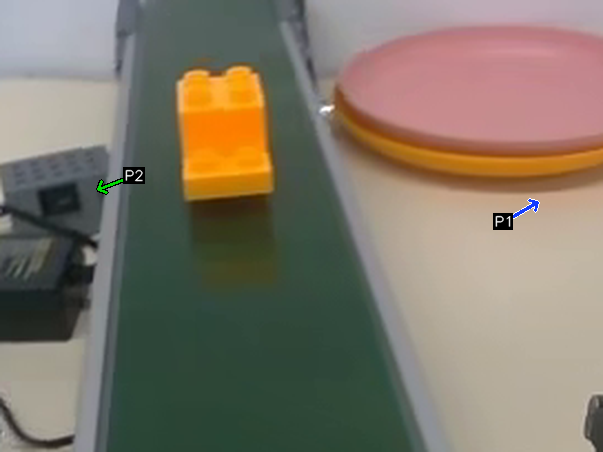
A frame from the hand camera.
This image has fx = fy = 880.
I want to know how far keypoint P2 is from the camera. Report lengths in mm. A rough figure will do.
470 mm
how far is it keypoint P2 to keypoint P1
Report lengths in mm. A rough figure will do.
240 mm
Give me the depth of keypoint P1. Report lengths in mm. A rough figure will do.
500 mm
